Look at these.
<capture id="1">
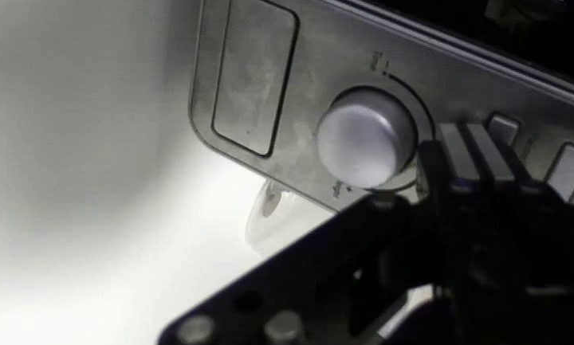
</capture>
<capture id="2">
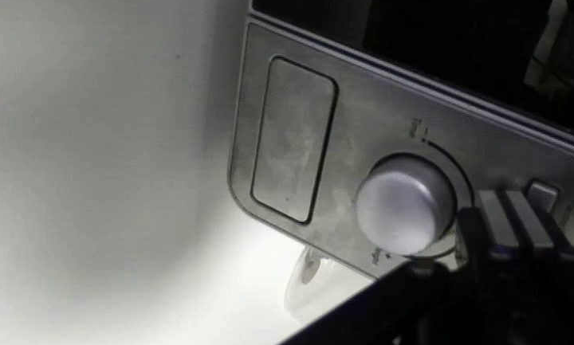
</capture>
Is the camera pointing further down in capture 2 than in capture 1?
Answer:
no
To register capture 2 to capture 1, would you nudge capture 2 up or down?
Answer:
up
